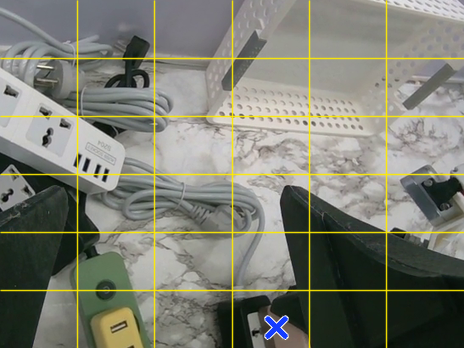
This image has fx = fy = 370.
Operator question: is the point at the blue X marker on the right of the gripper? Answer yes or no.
Yes.
